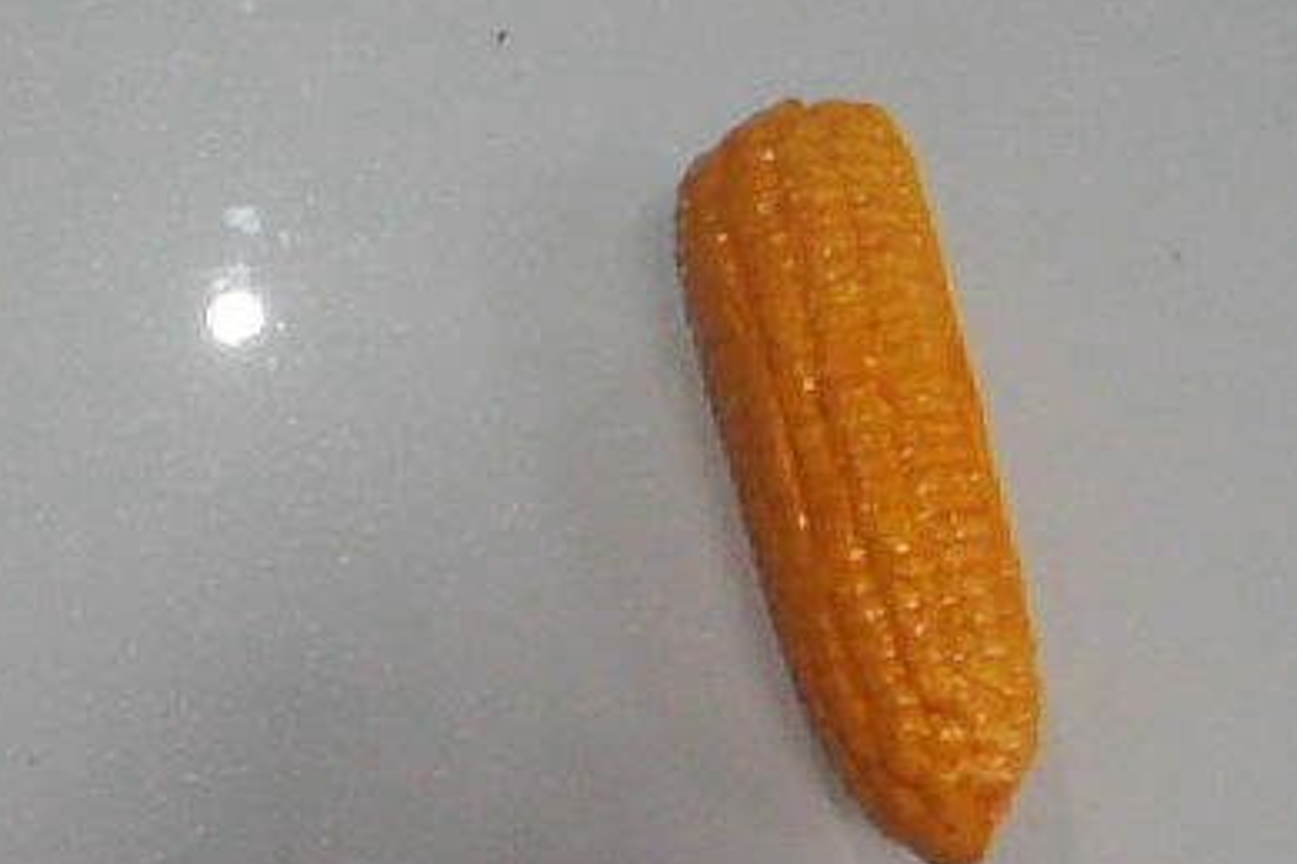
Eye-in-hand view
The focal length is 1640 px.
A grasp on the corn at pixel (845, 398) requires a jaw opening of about 4.0 centimeters.
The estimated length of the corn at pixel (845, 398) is 13.4 centimeters.
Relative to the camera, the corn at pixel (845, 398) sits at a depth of 27.1 centimeters.
